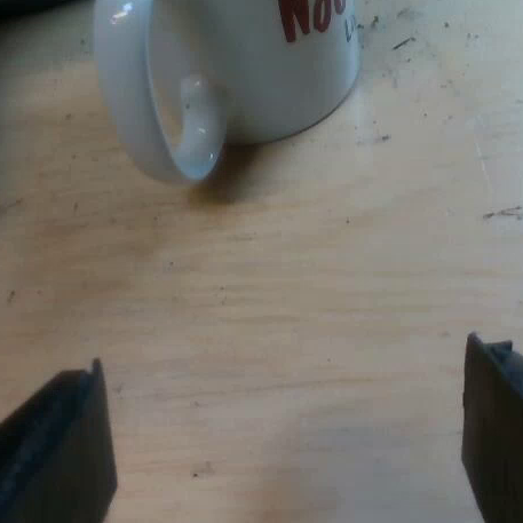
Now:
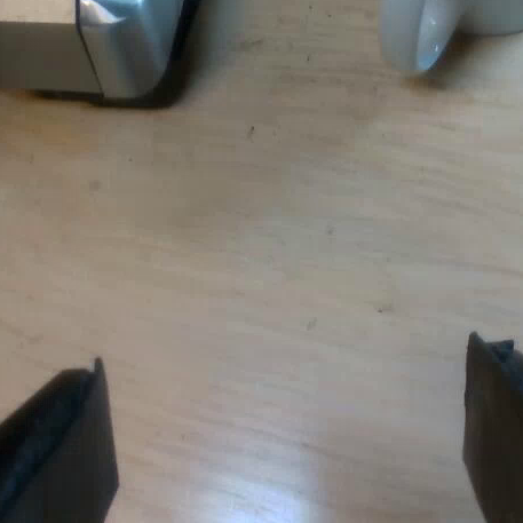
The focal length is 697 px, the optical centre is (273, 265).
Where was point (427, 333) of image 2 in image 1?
[263, 492]
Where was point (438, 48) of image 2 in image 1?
[213, 156]
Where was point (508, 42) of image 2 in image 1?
[292, 143]
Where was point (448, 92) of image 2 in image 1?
[237, 204]
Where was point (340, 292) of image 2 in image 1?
[139, 466]
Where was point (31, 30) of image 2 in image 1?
out of view
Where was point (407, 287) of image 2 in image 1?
[227, 436]
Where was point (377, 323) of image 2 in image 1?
[193, 496]
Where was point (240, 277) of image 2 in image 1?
hidden
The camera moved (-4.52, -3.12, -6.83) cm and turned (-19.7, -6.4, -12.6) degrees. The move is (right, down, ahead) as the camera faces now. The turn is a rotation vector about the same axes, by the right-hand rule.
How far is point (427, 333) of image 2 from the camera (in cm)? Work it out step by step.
Match in image 1: (263, 492)
Lens distortion: small
With the camera's turn undone = (263, 492) rotated by (19.7, 6.4, 12.6) degrees = (318, 248)
Disparity in x = 318 - 427 = -109 px
Pixels from centre = 318 - 273 = 45 px
Depth = (focal length × move right - pixels from centre × move ahead) / disparity = (697 × (-4.52) - 45 × (-6.83)) / (-109) = (-3150.44 - (-307.35)) / (-109) = -2843.09 / (-109) = 26.1 cm
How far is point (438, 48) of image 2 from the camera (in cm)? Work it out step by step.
Match in image 1: (213, 156)
Lens distortion: small
With the camera's turn undone = (213, 156) rotated by (19.7, 6.4, 12.6) degrees = (346, -116)
Disparity in y = -116 - 48 = -164 px
Pixels from centre = -116 - 265 = -381 px
Depth = (focal length × move down - pixels from centre × move ahead) / disparity = (697 × (-3.12) - (-381) × (-6.83)) / (-164) = (-2174.64 - 2602.23) / (-164) = -4776.87 / (-164) = 29.1 cm
